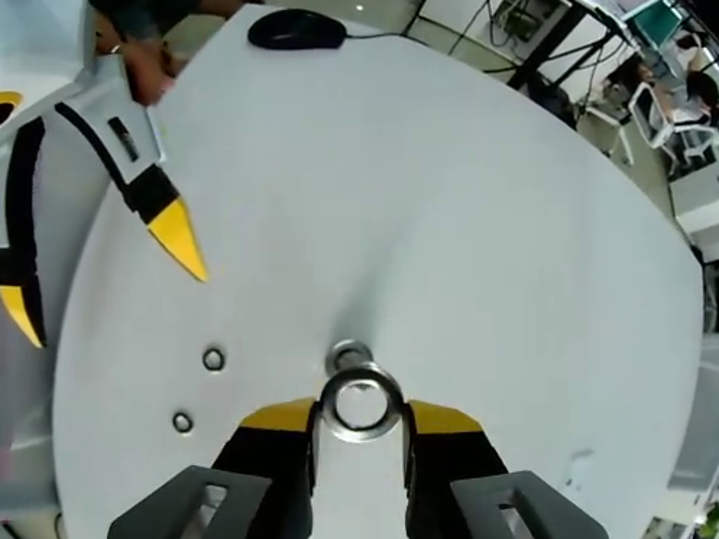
What's the camera depth reading for the black mouse at pixel (x=297, y=26)? Give it in millimeters. A rough figure will do.
248 millimetres

depth from camera for the spot at (x=193, y=359)
Give it in millimeters. A rough figure will do.
202 millimetres

Okay, the spot at (x=440, y=216) versus the large washer at pixel (x=362, y=403): which one's closer to the camera?
the large washer at pixel (x=362, y=403)

